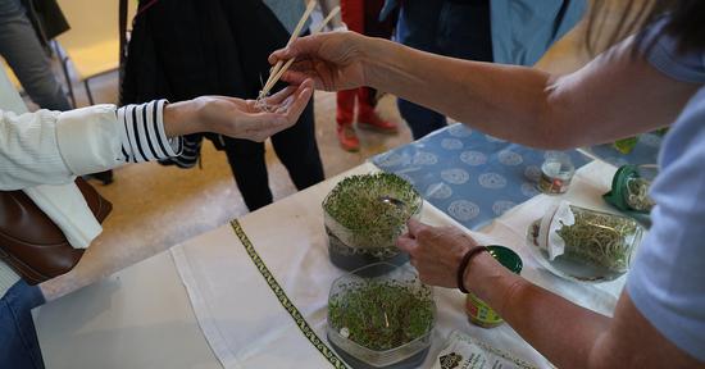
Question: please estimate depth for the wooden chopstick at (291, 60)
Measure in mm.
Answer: 1049 mm

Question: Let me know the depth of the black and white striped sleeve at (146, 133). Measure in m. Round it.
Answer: 0.85 m

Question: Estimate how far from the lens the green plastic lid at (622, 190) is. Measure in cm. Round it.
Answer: 103 cm

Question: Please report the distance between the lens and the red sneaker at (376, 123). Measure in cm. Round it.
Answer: 248 cm

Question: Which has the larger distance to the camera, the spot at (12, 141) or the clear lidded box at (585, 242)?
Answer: the clear lidded box at (585, 242)

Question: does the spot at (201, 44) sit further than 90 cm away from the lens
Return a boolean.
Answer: true

